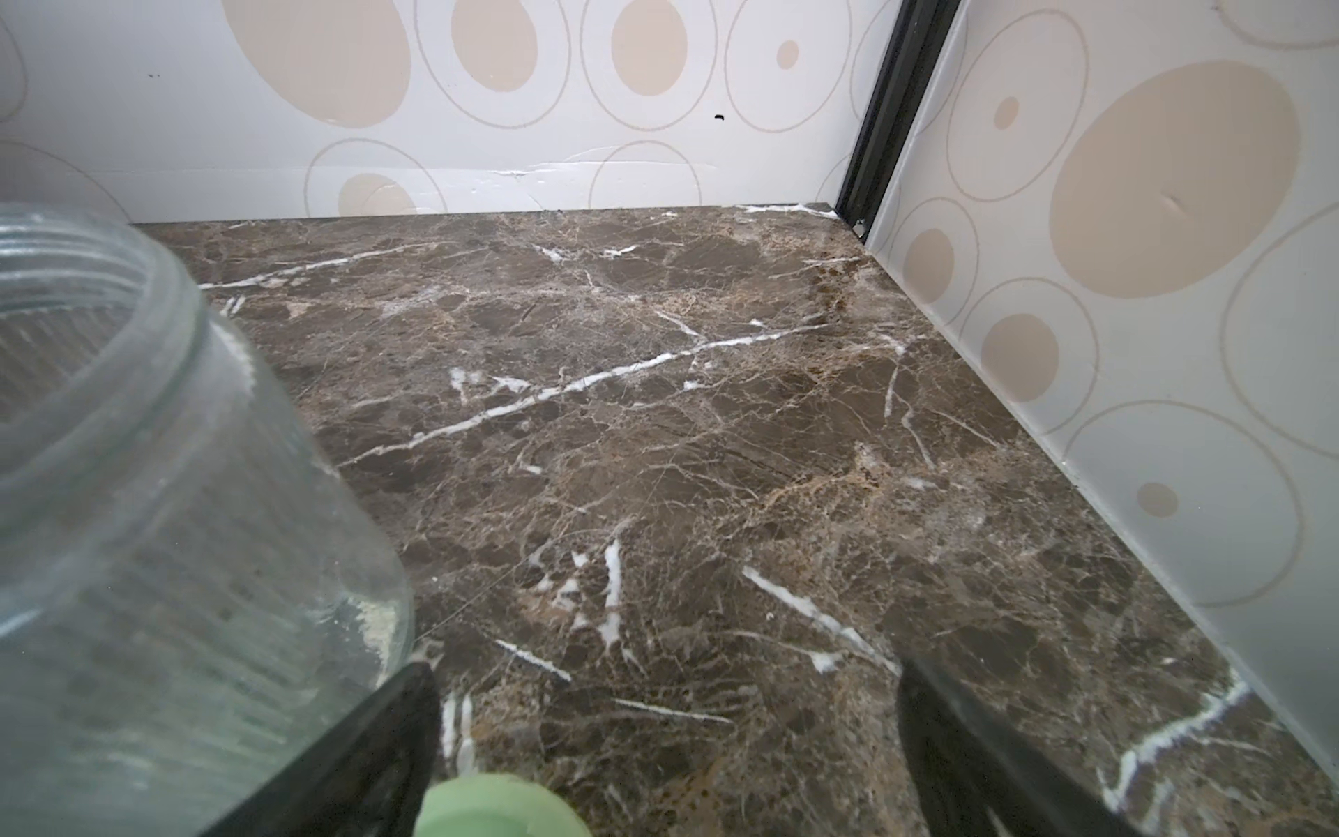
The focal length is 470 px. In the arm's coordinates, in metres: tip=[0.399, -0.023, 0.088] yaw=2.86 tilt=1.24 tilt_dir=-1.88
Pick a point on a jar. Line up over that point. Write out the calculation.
Jar: at (206, 605)
Spot straight below the gripper: (654, 765)
Error right in the image ≈ -0.076 m
Error up in the image ≈ 0.001 m
Image right, in the arm's axes = (cos(yaw), sin(yaw)) = (cos(2.86), sin(2.86)) = (-0.961, 0.278)
Image up, in the arm's axes = (-sin(yaw), cos(yaw)) = (-0.278, -0.961)
Move = error right × image right + error up × image up = -0.076 × (-0.961, 0.278) + 0.001 × (-0.278, -0.961) = (0.073, -0.022) m
Target = tip + move = (0.399, -0.023) + (0.073, -0.022) = (0.472, -0.045) m
Distance to move = √(0.073² + (-0.022)²) = 0.076 m
Lined up before the move (within 0.02 m)? 0.076 ≥ 0.02, so no
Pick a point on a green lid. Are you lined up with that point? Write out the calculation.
Green lid: at (490, 803)
Spot straight below the gripper: (654, 765)
Error right in the image ≈ -0.047 m
Error up in the image ≈ -0.011 m
Image right, in the arm's axes = (cos(yaw), sin(yaw)) = (cos(2.86), sin(2.86)) = (-0.961, 0.278)
Image up, in the arm's axes = (-sin(yaw), cos(yaw)) = (-0.278, -0.961)
Move = error right × image right + error up × image up = -0.047 × (-0.961, 0.278) + (-0.011) × (-0.278, -0.961) = (0.048, -0.002) m
Target = tip + move = (0.399, -0.023) + (0.048, -0.002) = (0.447, -0.025) m
Distance to move = √(0.048² + (-0.002)²) = 0.048 m
Lined up (within 0.02 m)? 0.048 ≥ 0.02, so no
